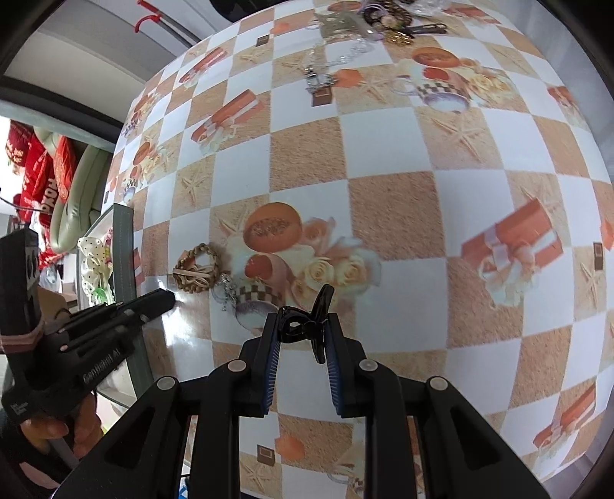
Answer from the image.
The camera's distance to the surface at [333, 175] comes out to 17cm.
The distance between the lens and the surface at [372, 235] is 16cm.
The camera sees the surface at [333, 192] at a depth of 17cm.
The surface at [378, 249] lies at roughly 16cm from the camera.
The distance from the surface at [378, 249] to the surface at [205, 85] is 32cm.
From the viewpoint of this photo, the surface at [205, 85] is 25cm away.
